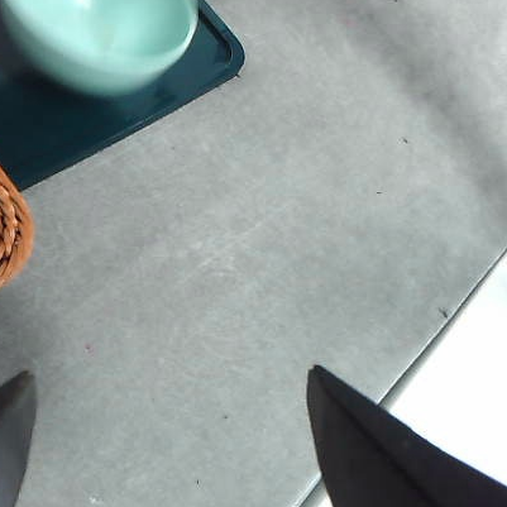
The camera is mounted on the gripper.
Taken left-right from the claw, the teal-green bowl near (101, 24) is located 5.2 cm to the left.
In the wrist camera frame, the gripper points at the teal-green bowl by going up.
